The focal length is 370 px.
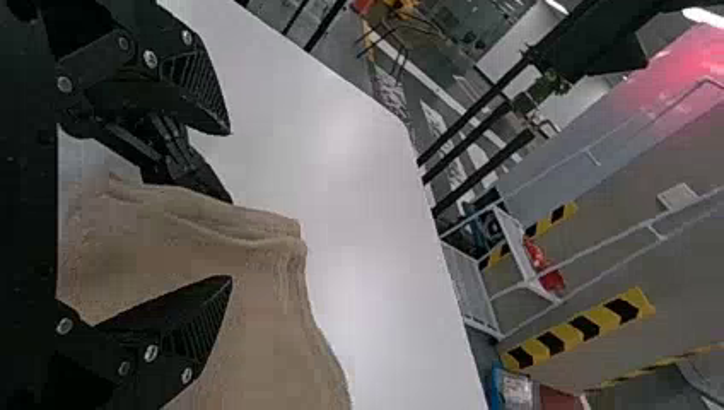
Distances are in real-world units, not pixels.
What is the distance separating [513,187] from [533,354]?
42.82 inches

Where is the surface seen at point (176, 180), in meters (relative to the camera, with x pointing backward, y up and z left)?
(-0.285, 0.018, 0.147)

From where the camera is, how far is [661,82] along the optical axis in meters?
2.021

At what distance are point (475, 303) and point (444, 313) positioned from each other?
1.792m

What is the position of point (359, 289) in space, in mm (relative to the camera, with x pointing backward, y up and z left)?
(-415, -96, 9)

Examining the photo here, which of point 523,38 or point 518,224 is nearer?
point 518,224

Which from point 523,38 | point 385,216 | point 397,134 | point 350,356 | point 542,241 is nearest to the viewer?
point 350,356

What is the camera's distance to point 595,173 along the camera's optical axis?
2.099 metres

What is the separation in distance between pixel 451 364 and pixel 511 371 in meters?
1.740

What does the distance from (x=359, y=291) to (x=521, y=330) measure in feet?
6.293

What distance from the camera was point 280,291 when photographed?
0.290 metres

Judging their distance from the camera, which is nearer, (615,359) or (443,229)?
(615,359)

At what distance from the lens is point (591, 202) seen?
2057 mm

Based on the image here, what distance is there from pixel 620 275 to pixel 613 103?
107.7 cm

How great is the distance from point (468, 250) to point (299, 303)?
251.2cm

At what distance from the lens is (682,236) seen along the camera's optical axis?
1630 mm

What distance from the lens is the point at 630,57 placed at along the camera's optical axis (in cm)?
172.0

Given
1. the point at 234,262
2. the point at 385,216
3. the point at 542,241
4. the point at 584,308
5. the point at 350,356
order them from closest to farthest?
the point at 234,262, the point at 350,356, the point at 385,216, the point at 584,308, the point at 542,241

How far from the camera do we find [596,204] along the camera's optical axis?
2.029 metres

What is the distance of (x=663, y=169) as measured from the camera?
6.015 ft

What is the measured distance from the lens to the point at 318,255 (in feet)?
1.334

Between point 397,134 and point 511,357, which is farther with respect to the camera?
point 511,357

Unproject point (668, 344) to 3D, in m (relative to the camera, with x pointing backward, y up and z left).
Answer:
(-1.927, -0.739, -1.577)
